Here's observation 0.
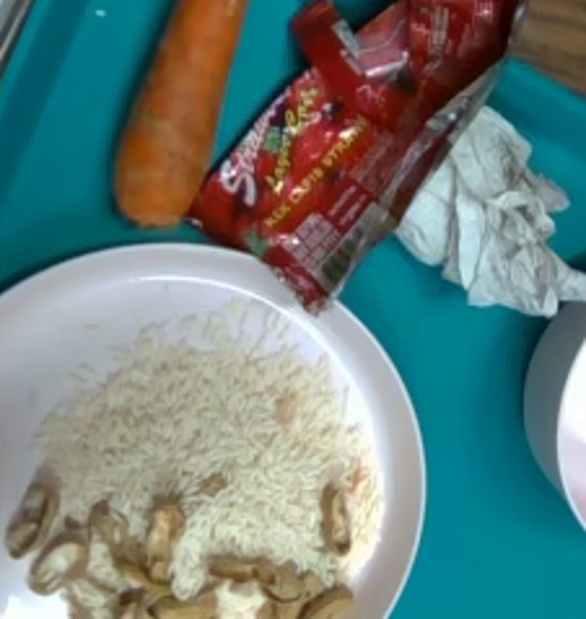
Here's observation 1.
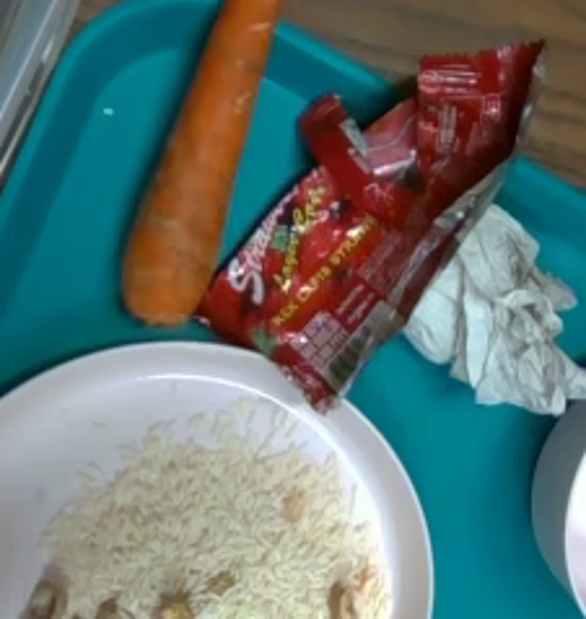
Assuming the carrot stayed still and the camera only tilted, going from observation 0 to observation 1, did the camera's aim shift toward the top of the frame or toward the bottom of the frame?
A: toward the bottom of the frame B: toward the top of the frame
B: toward the top of the frame

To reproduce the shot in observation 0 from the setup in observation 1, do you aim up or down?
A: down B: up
A: down

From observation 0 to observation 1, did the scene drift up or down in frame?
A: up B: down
B: down

